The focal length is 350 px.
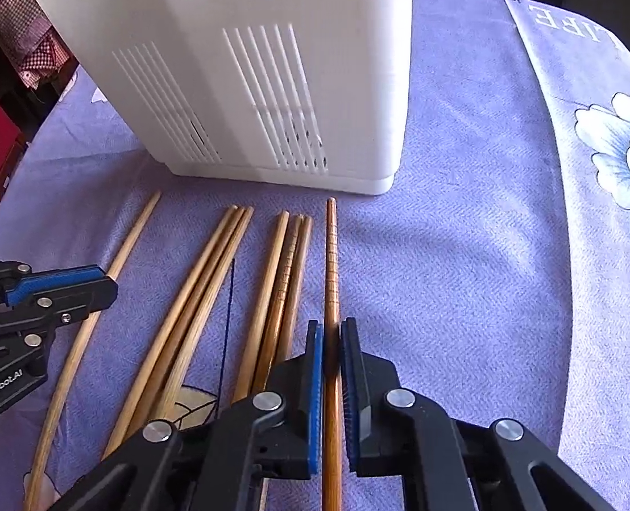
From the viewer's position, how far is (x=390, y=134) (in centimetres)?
12.5

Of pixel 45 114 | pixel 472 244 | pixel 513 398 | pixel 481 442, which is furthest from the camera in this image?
pixel 45 114

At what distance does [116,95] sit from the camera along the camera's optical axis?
0.130m

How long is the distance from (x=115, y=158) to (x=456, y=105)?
23.2 cm

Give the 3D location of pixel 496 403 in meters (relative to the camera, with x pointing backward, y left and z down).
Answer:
(-0.119, -0.073, 0.061)

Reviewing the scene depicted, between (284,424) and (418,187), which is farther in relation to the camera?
(418,187)

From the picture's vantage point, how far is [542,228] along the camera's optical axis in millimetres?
145

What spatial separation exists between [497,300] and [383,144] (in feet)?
0.270

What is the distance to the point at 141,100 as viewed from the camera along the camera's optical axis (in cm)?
13.1

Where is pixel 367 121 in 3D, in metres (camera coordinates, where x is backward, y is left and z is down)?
(-0.117, -0.018, -0.048)

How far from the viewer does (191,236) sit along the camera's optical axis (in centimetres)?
17.5

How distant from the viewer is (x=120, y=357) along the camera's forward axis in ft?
0.506

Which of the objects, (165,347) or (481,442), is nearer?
(481,442)

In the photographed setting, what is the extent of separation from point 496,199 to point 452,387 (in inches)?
3.67

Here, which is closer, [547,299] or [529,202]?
[547,299]

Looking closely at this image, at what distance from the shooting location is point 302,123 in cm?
12.6

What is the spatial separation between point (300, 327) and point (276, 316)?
11mm

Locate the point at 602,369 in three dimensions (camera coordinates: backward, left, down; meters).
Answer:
(-0.113, -0.130, 0.053)

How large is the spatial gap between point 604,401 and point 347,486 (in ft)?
0.394

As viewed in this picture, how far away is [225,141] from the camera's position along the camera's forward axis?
0.489 ft

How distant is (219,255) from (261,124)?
0.066 meters

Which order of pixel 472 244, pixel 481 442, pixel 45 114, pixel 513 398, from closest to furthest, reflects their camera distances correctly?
pixel 481 442
pixel 513 398
pixel 472 244
pixel 45 114

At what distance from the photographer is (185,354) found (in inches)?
5.73
